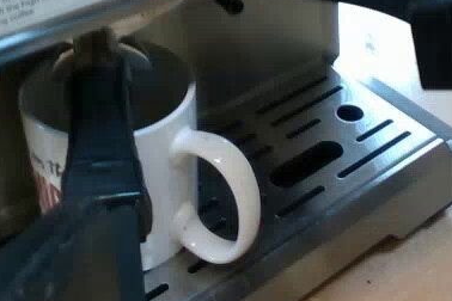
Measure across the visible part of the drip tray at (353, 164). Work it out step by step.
True span: about 12.6 cm
Edges: (223, 115), (329, 276)
Span in pixels = sqrt((329 - 223)^2 + (276 - 115)^2) = 193 px
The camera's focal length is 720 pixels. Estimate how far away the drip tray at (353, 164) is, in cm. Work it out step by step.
Distance = focal length * true span / span in pixels = 720 * 12.6 / 193 = 47.0 cm
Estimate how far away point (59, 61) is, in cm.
33.3
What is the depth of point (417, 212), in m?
0.461
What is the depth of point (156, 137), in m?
0.327
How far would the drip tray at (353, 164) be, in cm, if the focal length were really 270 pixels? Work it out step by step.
Distance = focal length * true span / span in pixels = 270 * 12.6 / 193 = 17.6 cm
